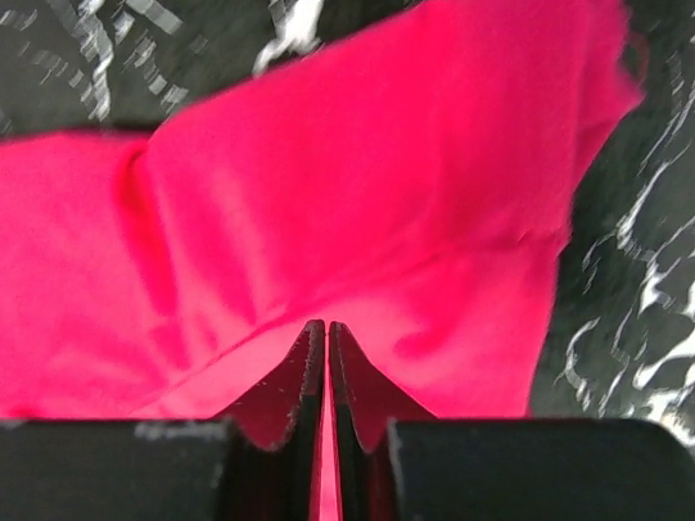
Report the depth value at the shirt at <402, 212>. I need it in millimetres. 161
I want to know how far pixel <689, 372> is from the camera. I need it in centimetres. 18.3
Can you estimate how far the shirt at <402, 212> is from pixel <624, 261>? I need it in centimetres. 7.6
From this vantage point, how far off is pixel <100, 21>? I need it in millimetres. 163
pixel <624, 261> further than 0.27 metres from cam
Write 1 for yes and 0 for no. 0
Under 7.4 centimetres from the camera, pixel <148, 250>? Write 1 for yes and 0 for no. 0
